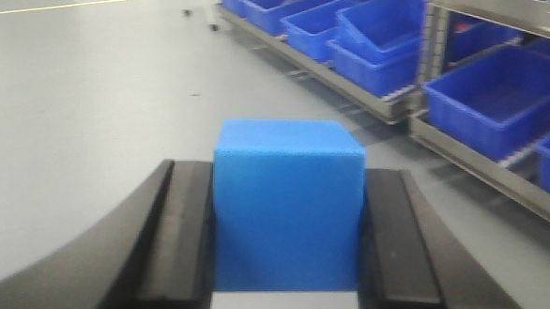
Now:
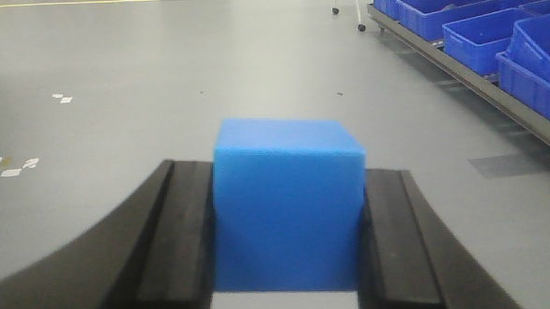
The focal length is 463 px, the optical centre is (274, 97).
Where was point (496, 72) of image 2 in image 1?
[330, 58]
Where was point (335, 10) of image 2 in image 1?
[186, 12]
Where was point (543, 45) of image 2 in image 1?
[365, 30]
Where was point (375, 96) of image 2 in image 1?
[229, 94]
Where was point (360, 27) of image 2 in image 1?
[212, 27]
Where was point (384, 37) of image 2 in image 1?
[236, 34]
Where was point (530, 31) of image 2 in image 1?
[352, 19]
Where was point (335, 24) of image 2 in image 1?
[188, 26]
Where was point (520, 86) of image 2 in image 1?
[350, 70]
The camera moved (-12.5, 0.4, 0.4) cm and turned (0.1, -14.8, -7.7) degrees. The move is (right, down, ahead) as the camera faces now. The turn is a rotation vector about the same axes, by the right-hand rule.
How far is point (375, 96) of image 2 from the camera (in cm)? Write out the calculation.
Same point in image 1: (229, 94)
Lens distortion: small
With the camera's turn undone = (229, 94) rotated by (-0.1, 14.8, 7.7) degrees = (350, 97)
Shift in x = 350 − 375 = -25 px
Pixels from centre = 350 − 274 = 76 px
Depth = (focal length × move right − pixels from centre × move ahead) ÷ shift = (463 × (-12.5) − 76 × 0.4) ÷ (-25) = (-5787.5 − 30.4) ÷ (-25) = -5817.9 ÷ (-25) = 232.7 cm
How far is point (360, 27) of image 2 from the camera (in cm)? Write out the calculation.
Same point in image 1: (212, 27)
Lens distortion: small
With the camera's turn undone = (212, 27) rotated by (-0.1, 14.8, 7.7) degrees = (342, 28)
Shift in x = 342 − 360 = -18 px
Pixels from centre = 342 − 274 = 68 px
Depth = (focal length × move right − pixels from centre × move ahead) ÷ shift = (463 × (-12.5) − 68 × 0.4) ÷ (-18) = (-5787.5 − 27.2) ÷ (-18) = -5814.7 ÷ (-18) = 323.0 cm
